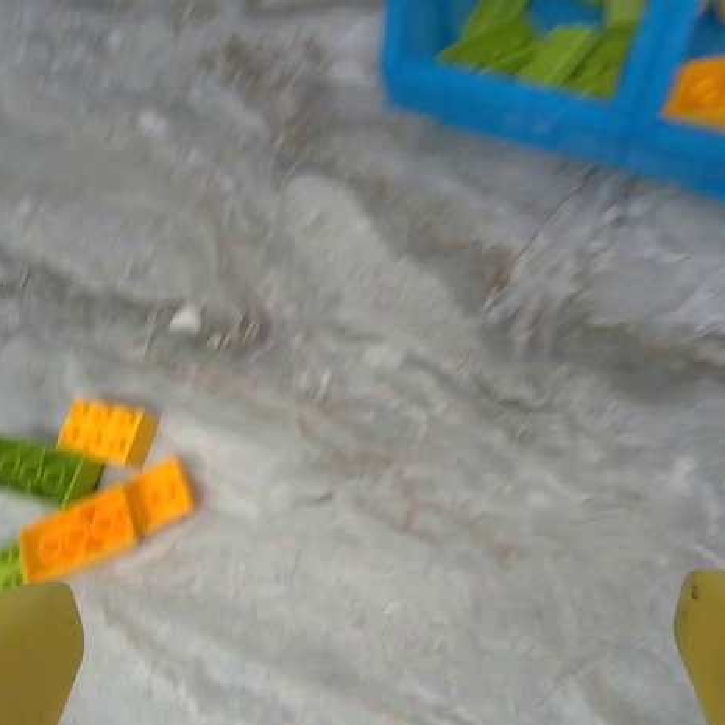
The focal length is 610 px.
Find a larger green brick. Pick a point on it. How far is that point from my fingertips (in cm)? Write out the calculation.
Where the fingertips would meet: pixel (378, 605), depth ≈ 9.3 cm
Larger green brick: pixel (55, 476), depth ≈ 34.9 cm
Ahead = object depth - fingertip depth = 34.9 - 9.3 = 25.6 cm
Right of the fingertips ≈ -18.4 cm
Down from the fingertips ≈ 2.3 cm
Distance = √(ahead² + right² + down²) = √(25.6² + (-18.4)² + 2.3²) = 31.6 cm
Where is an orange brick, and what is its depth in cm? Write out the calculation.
Pixel: (63, 544)
Edge pixels: (23, 559), (130, 513)
Apparent size = √((130 - 23)² + (559 - 513)²) = 116 px
True size ≈ 6.5 cm
Depth = focal length × true size / apparent size = 610 × 6.5 / 116 = 34.2 cm
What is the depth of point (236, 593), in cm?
32.5
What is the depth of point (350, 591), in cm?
31.5
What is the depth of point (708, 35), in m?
0.397
